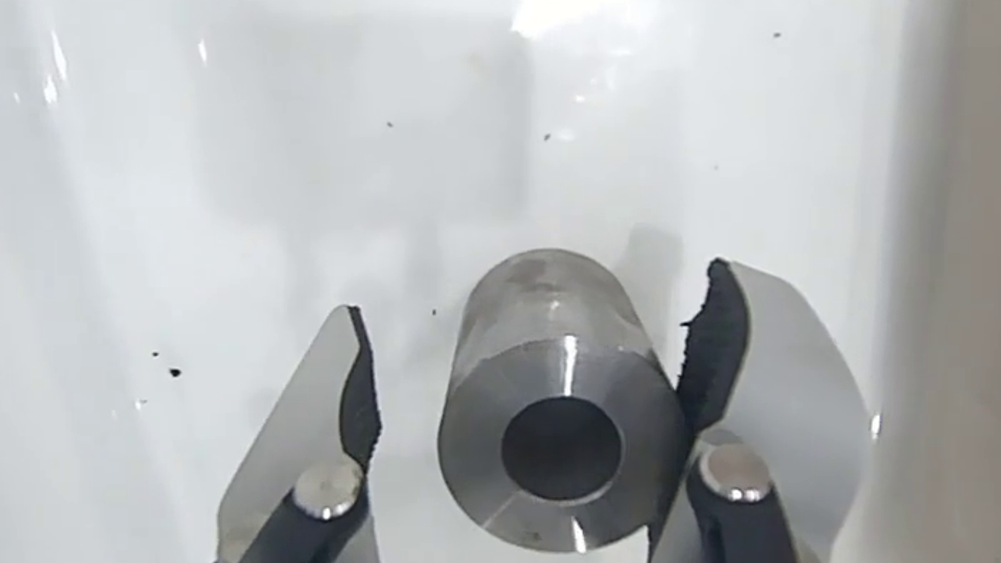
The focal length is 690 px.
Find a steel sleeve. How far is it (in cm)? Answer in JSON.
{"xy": [556, 419], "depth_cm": 9.9}
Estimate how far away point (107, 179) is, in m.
0.141
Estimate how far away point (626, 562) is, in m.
0.170
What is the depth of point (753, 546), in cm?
7.7
